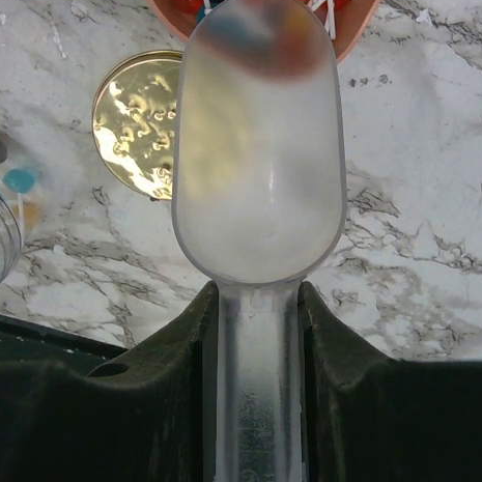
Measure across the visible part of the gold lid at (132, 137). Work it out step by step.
Real size ≈ 7.3 cm
Endpoints: (129, 187), (139, 54)
Size in pixels = √((139 - 129)² + (187 - 54)²) = 133 px
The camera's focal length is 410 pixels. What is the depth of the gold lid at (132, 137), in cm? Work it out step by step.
Distance from the camera = focal length × real size / size in pixels = 410 × 7.3 / 133 = 22.5 cm
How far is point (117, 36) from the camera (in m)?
0.203
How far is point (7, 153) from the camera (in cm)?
21.7
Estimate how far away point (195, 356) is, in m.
0.082
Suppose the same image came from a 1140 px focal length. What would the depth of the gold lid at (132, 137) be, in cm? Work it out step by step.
Distance from the camera = focal length × real size / size in pixels = 1140 × 7.3 / 133 = 62.6 cm
